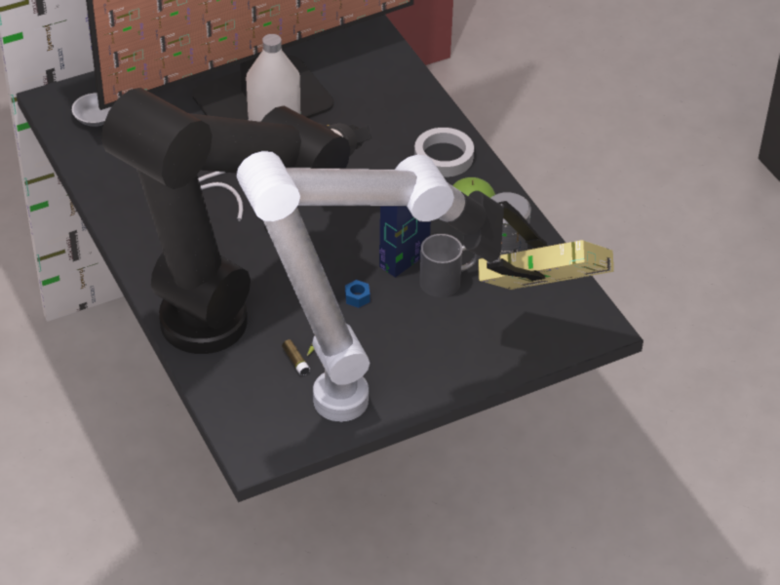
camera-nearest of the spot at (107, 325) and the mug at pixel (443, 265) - The mug at pixel (443, 265)
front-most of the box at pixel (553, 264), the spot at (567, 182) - The box at pixel (553, 264)
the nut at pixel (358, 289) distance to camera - 3.15 meters
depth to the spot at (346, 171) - 2.65 meters
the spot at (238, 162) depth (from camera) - 2.83 meters
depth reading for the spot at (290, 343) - 3.05 meters
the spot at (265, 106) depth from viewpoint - 3.16 meters
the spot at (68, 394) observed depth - 3.79 meters
